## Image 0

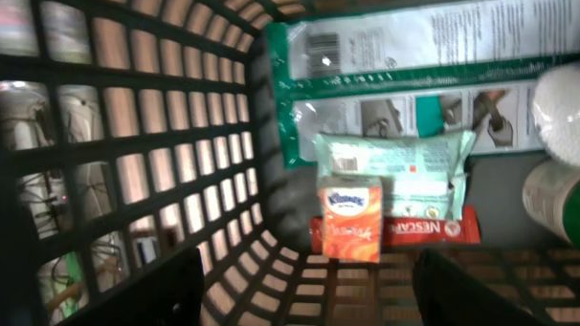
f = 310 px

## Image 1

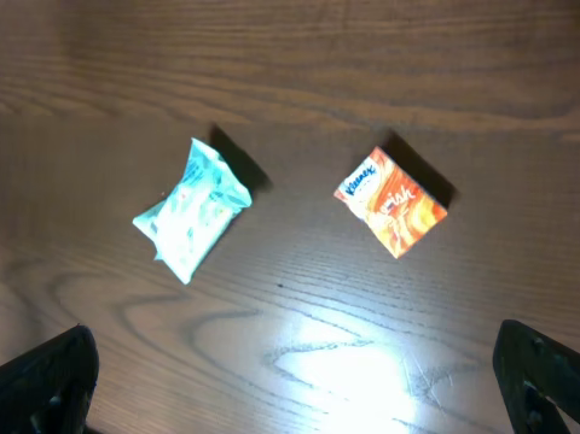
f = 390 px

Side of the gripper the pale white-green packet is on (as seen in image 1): left
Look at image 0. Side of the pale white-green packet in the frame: right.
